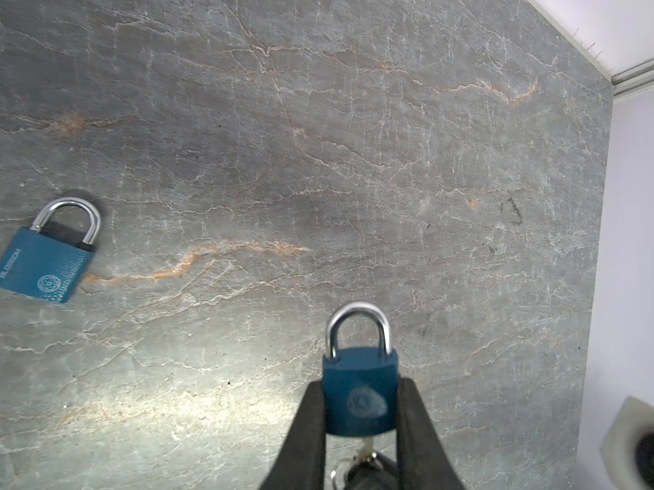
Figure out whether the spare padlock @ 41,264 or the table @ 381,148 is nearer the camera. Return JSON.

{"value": "spare padlock"}

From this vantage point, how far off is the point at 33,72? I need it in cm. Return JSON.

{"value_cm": 20.2}

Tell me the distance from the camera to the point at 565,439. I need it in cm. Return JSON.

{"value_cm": 39.7}

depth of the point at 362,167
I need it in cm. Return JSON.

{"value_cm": 28.0}

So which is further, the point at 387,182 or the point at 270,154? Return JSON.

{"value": "point at 387,182"}

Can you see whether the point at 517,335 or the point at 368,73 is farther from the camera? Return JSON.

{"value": "point at 517,335"}

